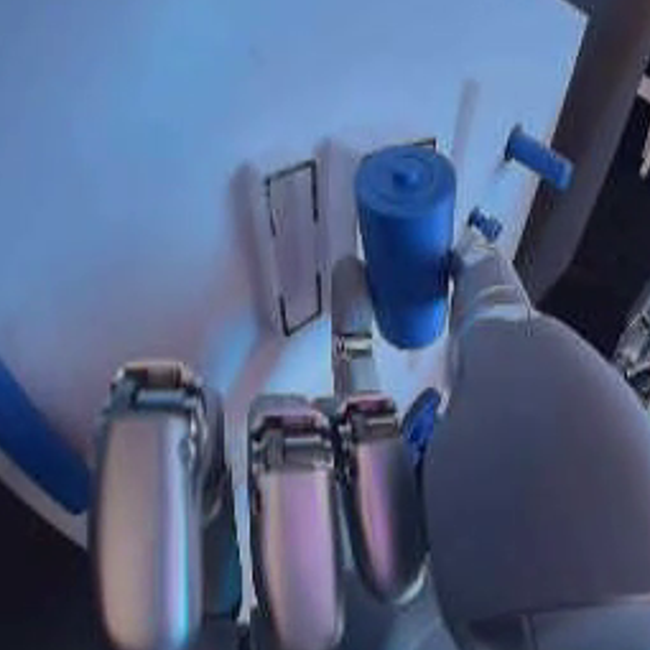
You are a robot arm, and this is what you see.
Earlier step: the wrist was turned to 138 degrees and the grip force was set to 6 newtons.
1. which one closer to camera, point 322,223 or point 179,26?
point 179,26
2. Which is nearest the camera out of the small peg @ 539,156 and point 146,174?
point 146,174
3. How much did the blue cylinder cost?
Can't tell from the photo.
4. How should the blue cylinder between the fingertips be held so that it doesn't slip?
Grip it firmly but gently on opposite sides and keep it steady.
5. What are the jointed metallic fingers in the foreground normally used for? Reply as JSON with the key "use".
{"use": "grasping and manipulating objects"}
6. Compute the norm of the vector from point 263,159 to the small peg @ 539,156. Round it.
about 16 cm
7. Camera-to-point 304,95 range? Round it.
about 11 cm
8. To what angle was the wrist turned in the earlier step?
The wrist was turned to 138 degrees.
